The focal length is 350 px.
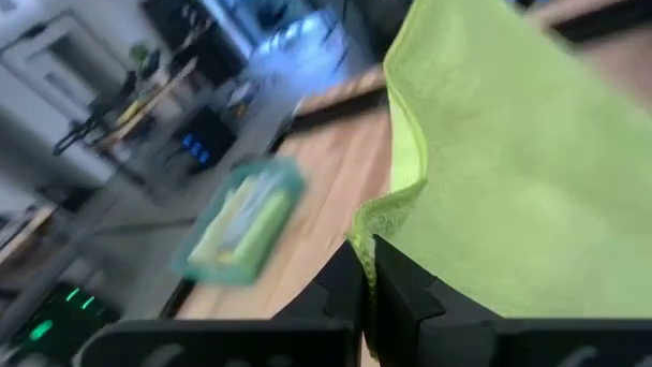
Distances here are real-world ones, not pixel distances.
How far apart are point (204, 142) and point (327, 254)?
329.3cm

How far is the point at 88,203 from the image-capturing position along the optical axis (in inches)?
148.78

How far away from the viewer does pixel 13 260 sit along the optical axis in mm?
2367

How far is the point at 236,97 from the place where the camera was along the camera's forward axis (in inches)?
159.69

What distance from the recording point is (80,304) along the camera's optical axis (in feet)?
7.81

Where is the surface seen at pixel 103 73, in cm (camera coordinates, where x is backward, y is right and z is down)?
(-372.8, -238.3, -117.6)

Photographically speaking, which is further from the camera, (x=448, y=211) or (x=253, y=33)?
(x=253, y=33)

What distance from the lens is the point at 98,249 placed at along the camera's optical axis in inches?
111.77

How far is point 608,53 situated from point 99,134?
3.88 metres

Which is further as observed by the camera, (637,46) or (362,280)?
(637,46)

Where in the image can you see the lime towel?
(371, 225)

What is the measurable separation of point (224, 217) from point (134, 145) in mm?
3324

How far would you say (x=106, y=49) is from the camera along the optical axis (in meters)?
3.70

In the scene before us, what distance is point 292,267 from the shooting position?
53.7cm

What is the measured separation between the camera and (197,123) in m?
3.49

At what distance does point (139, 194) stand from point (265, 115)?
5.744ft

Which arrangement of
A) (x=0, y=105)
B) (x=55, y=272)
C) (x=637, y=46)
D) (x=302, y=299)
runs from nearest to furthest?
1. (x=302, y=299)
2. (x=637, y=46)
3. (x=55, y=272)
4. (x=0, y=105)

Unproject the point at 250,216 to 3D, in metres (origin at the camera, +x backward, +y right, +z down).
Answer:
(-0.625, -0.136, 0.059)
